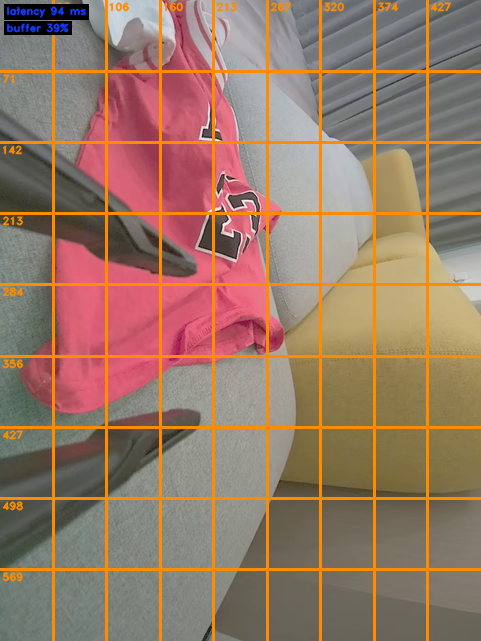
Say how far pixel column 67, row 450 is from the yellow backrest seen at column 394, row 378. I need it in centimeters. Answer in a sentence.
Pixel column 67, row 450 and the yellow backrest seen at column 394, row 378 are 57.7 centimeters apart.
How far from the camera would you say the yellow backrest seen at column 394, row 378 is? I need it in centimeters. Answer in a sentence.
From the viewpoint of this photo, the yellow backrest seen at column 394, row 378 is 56.2 centimeters away.
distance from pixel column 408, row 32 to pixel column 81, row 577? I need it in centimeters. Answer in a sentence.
The 3D distance between pixel column 408, row 32 and pixel column 81, row 577 comes to 403.4 centimeters.
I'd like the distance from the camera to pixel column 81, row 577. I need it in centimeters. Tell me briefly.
The depth of pixel column 81, row 577 is 16.8 centimeters.
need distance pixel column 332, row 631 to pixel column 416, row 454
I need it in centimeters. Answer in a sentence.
Pixel column 332, row 631 and pixel column 416, row 454 sit about 33.9 centimeters from each other.
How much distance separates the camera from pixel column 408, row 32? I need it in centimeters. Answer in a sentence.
The camera sees pixel column 408, row 32 at a depth of 289.5 centimeters.
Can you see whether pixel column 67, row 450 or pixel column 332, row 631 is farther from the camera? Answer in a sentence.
Looking at pixel column 67, row 450 and pixel column 332, row 631, the one further back is pixel column 332, row 631.
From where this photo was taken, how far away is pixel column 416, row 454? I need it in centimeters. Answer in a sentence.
The camera sees pixel column 416, row 454 at a depth of 57.4 centimeters.
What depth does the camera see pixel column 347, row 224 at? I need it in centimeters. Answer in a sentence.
The camera sees pixel column 347, row 224 at a depth of 128.6 centimeters.
